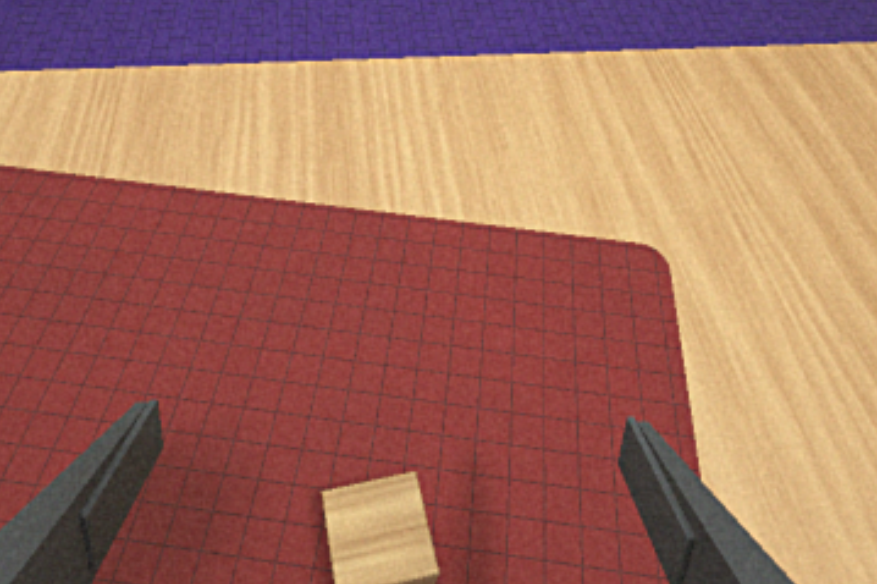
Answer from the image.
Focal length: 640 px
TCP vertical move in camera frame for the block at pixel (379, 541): down
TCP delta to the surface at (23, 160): 8 in to the left, then 0 in up, then 8 in forward
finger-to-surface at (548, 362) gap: 6 in
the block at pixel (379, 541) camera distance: 8 in
